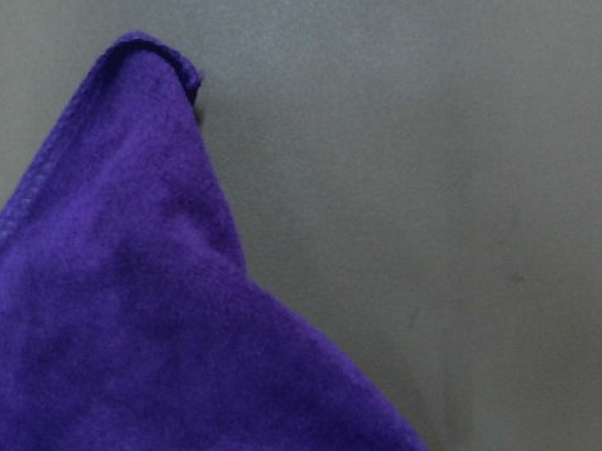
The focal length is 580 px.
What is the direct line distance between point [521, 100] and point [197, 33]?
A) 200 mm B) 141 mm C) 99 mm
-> C
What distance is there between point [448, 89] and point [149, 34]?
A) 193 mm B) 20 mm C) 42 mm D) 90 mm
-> D
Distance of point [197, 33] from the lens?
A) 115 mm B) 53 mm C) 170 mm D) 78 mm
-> C
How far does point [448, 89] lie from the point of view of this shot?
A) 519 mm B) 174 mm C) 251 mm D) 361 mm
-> B
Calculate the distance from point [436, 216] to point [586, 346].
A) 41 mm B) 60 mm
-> B
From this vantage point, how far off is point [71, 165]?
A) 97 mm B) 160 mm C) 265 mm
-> B
